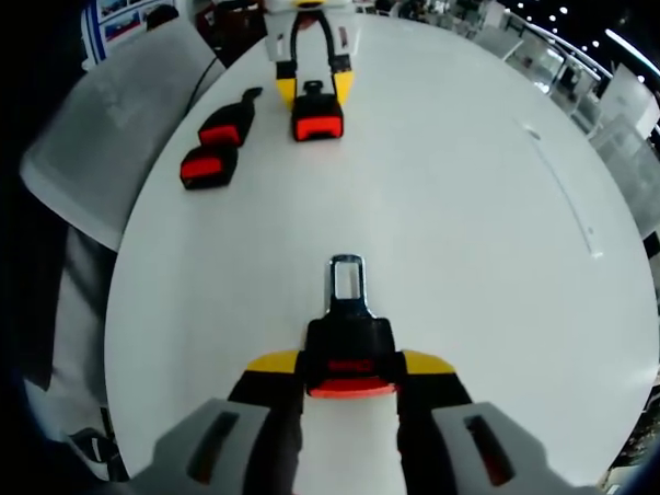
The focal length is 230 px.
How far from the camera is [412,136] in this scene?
0.737ft

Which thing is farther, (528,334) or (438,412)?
(528,334)

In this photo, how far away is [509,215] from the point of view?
0.180 m

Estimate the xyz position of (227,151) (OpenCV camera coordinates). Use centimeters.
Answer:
(-9.2, -8.5, 17.9)

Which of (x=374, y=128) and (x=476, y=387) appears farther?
(x=374, y=128)

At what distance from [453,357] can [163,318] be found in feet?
0.703

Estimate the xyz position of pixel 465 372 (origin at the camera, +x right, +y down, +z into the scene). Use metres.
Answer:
(0.093, 0.087, 0.122)

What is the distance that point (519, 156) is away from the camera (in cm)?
22.8

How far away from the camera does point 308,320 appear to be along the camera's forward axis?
14.2 centimetres

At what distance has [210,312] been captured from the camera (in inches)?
5.65

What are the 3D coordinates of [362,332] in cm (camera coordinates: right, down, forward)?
(1.8, 4.6, 11.9)

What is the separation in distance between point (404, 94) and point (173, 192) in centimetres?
32.7

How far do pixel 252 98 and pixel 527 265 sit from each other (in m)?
0.383

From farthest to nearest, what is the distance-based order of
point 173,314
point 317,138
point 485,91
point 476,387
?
1. point 485,91
2. point 317,138
3. point 173,314
4. point 476,387

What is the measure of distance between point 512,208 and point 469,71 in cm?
49.9

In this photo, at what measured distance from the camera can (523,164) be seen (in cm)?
22.0

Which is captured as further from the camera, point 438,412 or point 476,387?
point 476,387

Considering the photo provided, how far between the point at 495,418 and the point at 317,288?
0.416 feet

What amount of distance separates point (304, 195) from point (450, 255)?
4.94 inches

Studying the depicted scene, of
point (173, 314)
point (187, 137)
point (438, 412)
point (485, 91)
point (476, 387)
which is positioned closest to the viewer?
point (438, 412)

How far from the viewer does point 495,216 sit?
0.179 metres

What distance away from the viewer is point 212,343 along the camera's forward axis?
134 millimetres

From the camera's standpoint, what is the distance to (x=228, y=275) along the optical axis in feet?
0.510
